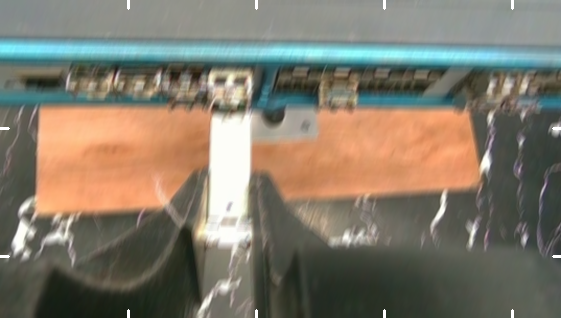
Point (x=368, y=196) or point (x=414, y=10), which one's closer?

Point (x=414, y=10).

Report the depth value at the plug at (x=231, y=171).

About 13.8 cm.

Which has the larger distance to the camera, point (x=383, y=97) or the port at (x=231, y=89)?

Point (x=383, y=97).

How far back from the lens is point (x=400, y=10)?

About 14.5 cm.

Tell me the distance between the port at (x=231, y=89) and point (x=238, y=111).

About 0.8 cm.

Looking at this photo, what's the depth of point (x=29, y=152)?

About 42.2 cm.

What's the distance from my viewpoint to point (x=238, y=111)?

About 14.5 cm.

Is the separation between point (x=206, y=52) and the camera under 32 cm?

Yes.

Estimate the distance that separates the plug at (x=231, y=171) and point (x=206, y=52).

About 3.6 cm.

